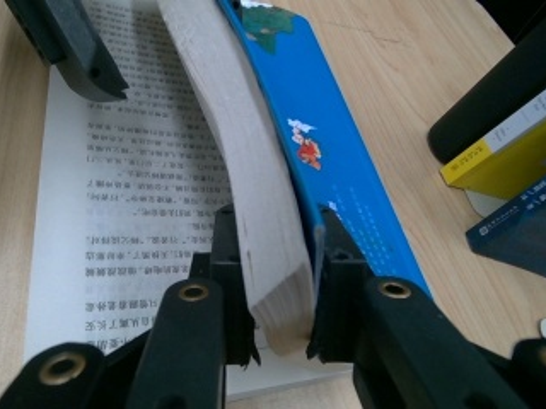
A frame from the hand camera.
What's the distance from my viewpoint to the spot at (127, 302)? 14.2 cm
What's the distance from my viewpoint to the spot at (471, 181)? 28.0 cm
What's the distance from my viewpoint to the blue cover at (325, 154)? 19.7 cm
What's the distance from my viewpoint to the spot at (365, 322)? 7.1 cm
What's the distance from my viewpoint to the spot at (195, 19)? 13.3 cm
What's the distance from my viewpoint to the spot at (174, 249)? 16.9 cm
